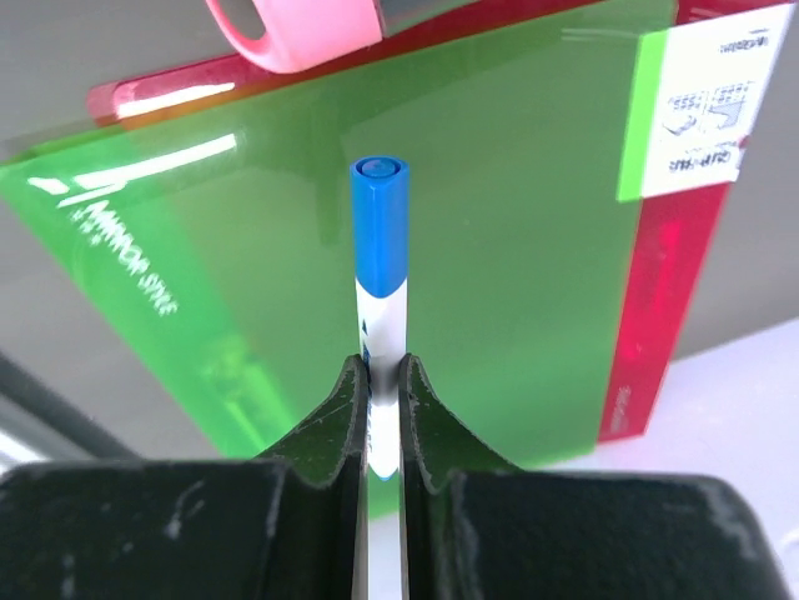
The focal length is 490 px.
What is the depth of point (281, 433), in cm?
28.3
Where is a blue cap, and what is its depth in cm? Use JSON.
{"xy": [378, 178], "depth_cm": 10.0}
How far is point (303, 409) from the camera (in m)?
0.274
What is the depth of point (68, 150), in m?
0.155
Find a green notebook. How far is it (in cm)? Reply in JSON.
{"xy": [201, 225], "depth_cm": 18.6}
